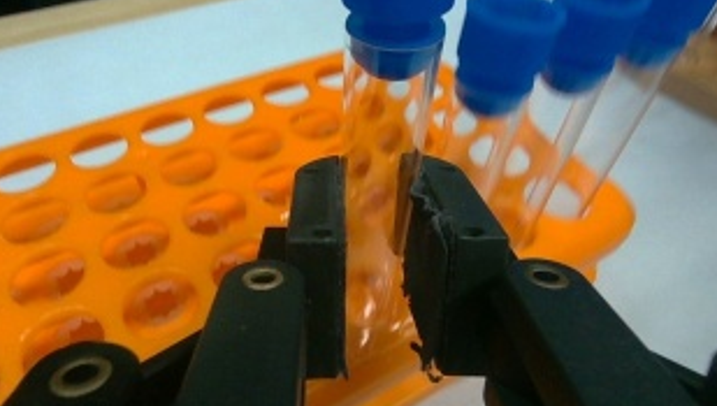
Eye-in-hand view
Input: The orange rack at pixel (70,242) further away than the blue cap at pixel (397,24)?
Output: yes
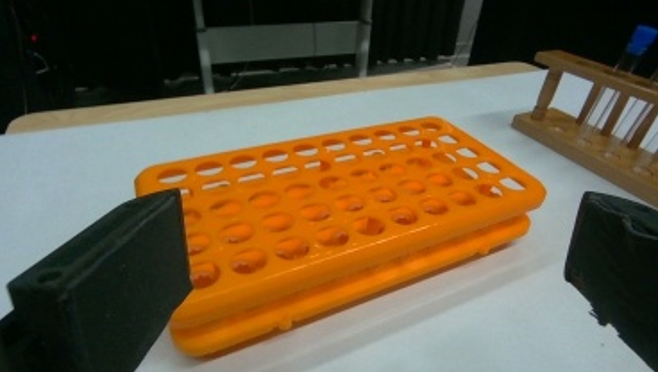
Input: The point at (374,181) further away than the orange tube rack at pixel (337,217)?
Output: yes
